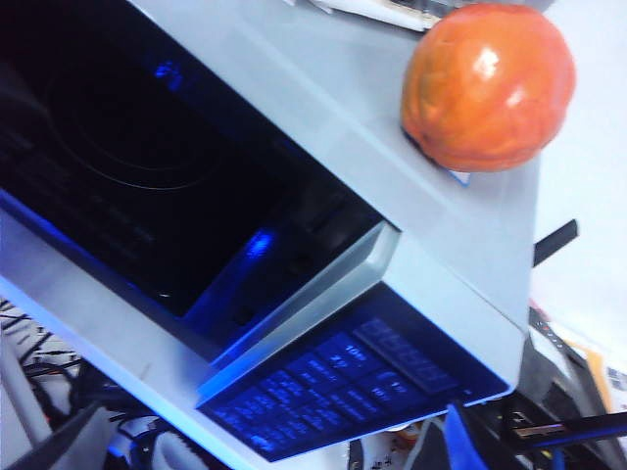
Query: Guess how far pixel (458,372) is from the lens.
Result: 19.4 cm
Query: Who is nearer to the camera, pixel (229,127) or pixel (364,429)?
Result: pixel (229,127)
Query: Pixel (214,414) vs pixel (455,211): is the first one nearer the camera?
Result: no
